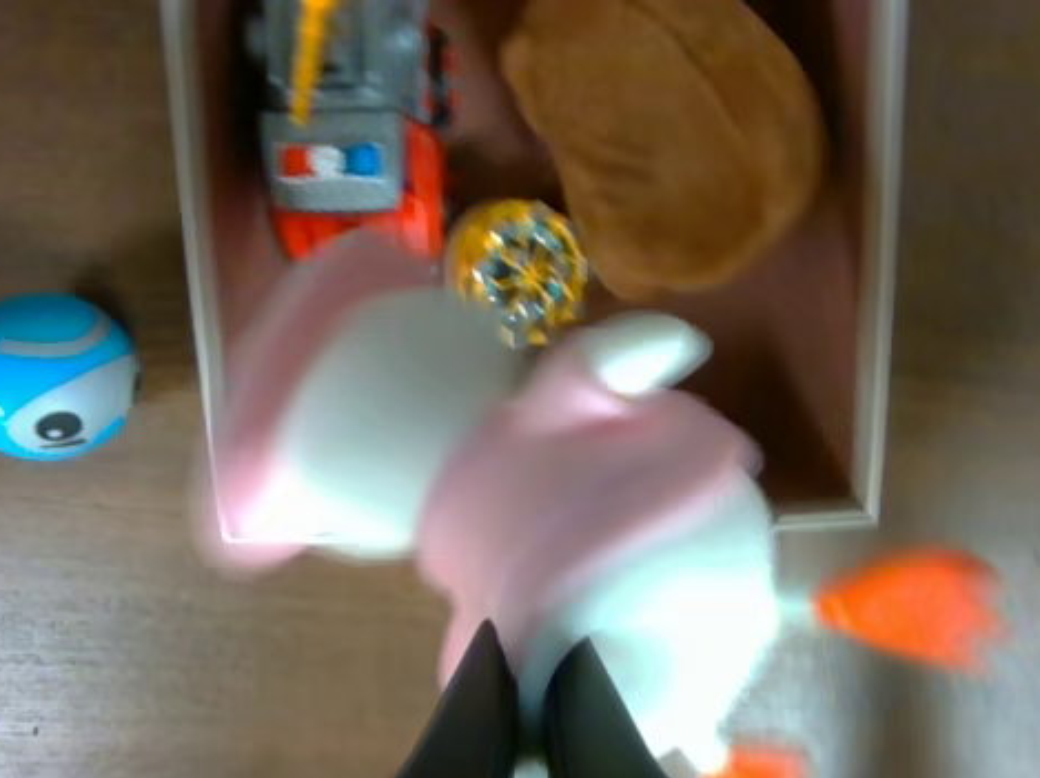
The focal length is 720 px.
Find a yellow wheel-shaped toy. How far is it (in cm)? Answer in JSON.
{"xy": [515, 267], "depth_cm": 25.0}
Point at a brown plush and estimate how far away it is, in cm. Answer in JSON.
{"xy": [666, 100], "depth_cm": 19.8}
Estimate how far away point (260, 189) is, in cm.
22.6
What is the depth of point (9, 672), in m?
0.307
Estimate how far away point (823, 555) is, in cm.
31.1
